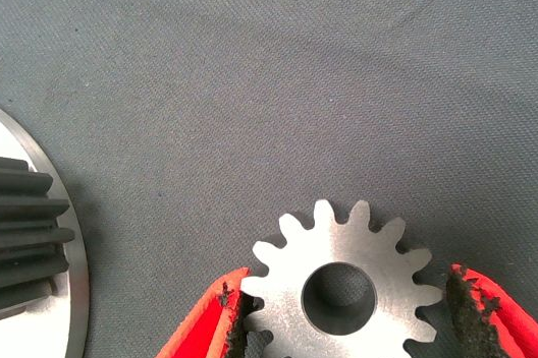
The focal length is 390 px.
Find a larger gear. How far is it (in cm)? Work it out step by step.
Position in the image: (343, 342)
Endpoints: (263, 307), (437, 288)
Span in pixels = sqrt((437 - 263)**2 + (307 - 288)**2) = 175 px
Physical span ~ 3.7 cm
Depth = focal length * physical span / span in pixels = 390 * 3.7 / 175 = 8.2 cm
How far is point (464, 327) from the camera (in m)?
0.09
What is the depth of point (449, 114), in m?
0.11
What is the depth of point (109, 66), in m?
0.12
